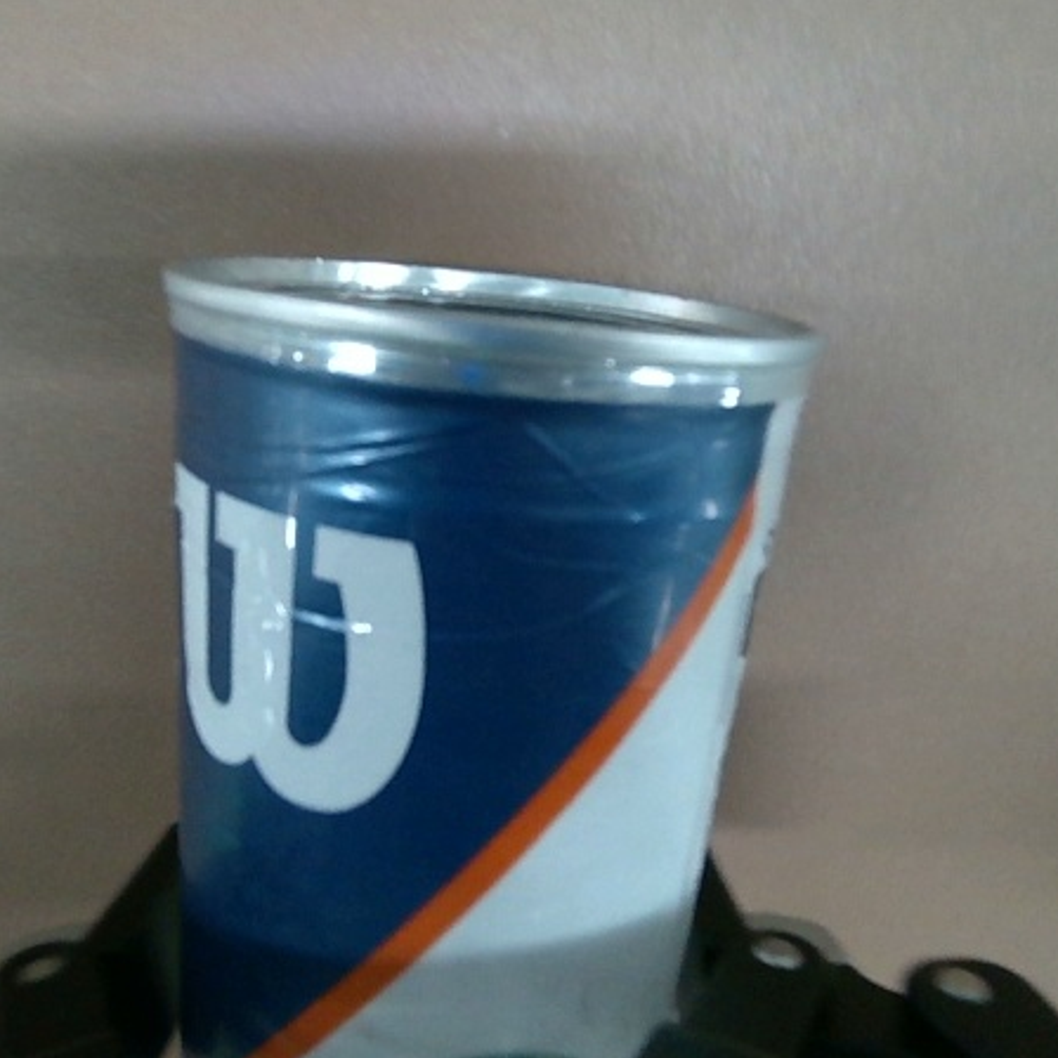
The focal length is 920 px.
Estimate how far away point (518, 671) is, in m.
0.09
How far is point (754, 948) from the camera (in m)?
0.11
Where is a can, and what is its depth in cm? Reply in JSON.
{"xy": [475, 497], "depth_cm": 8.6}
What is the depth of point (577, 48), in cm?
13.2
